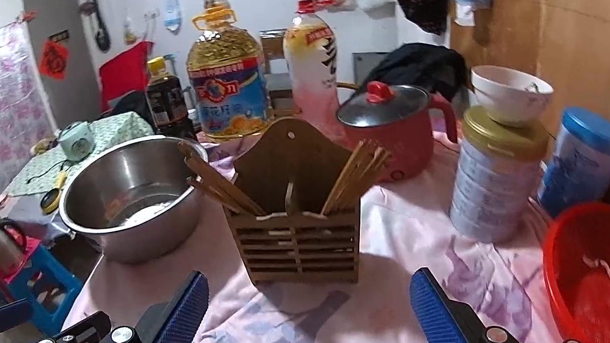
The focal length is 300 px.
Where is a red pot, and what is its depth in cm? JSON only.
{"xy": [391, 115], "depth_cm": 44.3}
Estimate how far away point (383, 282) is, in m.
0.366
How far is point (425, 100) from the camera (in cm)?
45.9
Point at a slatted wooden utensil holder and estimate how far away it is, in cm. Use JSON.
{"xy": [288, 173], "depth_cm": 34.5}
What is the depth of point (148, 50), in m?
2.339
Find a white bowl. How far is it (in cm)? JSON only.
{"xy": [513, 98], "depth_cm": 27.8}
